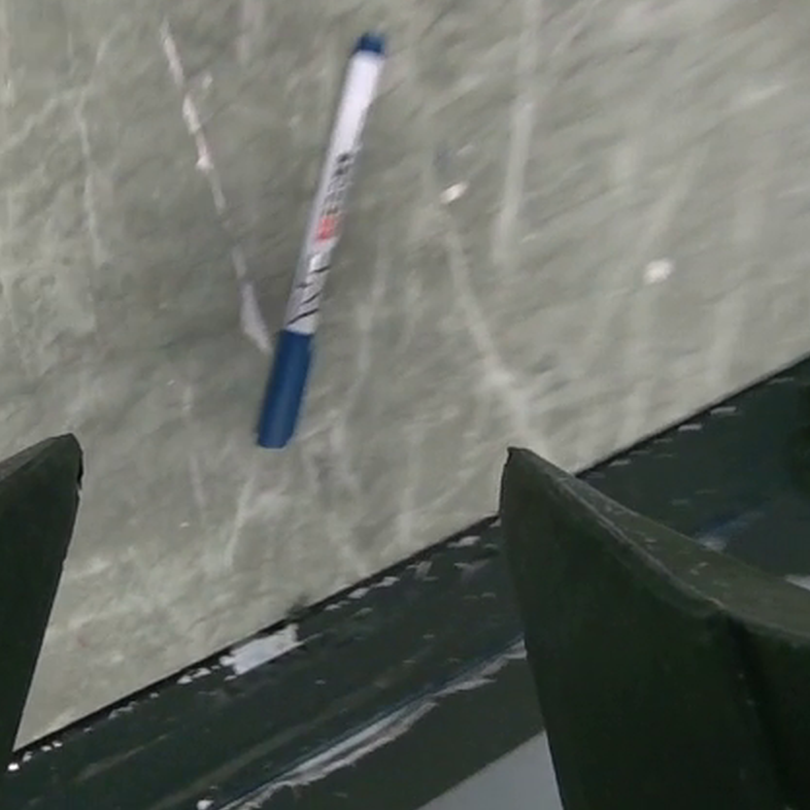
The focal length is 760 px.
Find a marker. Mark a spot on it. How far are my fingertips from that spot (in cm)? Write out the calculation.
Where the fingertips would meet: at (289, 458), depth ~ 14.9 cm
Marker: at (294, 348), depth ~ 26.1 cm
Ahead = object depth - fingertip depth = 26.1 - 14.9 = 11.2 cm
Right of the fingertips ~ -0.3 cm
Down from the fingertips ~ -2.4 cm
Total distance = sqrt(ahead**2 + right**2 + down**2) = sqrt(11.2**2 + (-0.3)**2 + (-2.4)**2) = 11.5 cm
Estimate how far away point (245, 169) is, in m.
0.248
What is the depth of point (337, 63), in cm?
25.1
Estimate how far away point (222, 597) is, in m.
0.281
